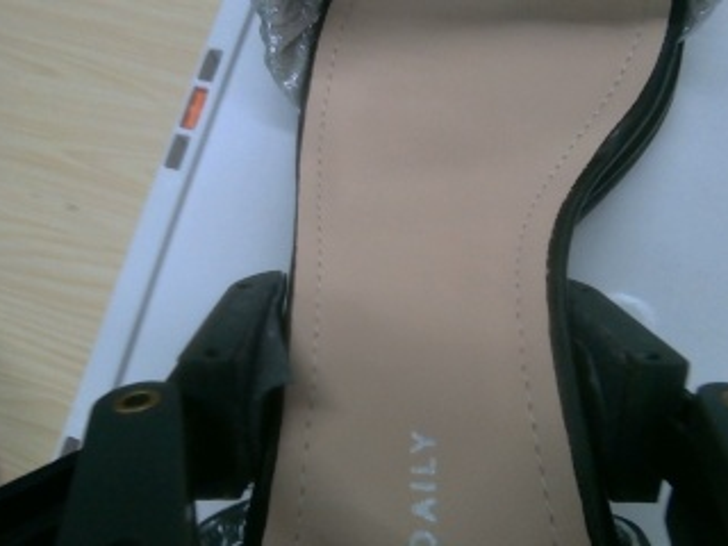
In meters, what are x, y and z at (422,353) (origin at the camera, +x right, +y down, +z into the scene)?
(0.009, 0.013, 0.080)

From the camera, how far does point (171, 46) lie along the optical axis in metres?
0.344

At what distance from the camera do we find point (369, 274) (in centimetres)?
8.4

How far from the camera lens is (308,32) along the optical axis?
95 mm

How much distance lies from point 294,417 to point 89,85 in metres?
0.367

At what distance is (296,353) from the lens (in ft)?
0.265

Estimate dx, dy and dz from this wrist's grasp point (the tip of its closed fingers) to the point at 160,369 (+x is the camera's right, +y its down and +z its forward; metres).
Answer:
(-0.057, 0.017, 0.006)

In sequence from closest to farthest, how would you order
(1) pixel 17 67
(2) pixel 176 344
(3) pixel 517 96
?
1. (3) pixel 517 96
2. (2) pixel 176 344
3. (1) pixel 17 67

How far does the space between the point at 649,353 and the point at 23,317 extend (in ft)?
1.242

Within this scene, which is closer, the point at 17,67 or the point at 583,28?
the point at 583,28

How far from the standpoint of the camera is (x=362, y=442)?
2.97 inches

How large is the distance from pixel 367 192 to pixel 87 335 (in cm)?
30.1

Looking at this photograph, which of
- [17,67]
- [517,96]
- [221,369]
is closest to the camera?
[221,369]

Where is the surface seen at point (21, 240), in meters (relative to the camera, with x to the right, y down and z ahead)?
(-0.240, -0.023, 0.342)

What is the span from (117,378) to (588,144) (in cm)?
11.6

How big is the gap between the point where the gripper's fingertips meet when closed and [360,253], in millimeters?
30

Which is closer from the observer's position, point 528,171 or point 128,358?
point 528,171

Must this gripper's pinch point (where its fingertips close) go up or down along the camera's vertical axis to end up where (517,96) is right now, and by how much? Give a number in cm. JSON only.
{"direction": "up", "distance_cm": 3.9}

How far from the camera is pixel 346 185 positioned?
8.9cm

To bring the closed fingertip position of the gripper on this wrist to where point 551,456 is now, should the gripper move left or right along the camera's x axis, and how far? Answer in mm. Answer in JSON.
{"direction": "right", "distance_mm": 20}

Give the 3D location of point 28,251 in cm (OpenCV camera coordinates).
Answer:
(-23.3, -1.5, 34.0)

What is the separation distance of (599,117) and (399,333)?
0.054 metres

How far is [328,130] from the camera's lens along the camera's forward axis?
92 mm

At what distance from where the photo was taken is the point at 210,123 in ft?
0.430

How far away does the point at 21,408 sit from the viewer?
322 mm

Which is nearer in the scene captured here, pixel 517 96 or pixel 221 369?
pixel 221 369

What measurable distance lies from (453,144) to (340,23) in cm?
3.3
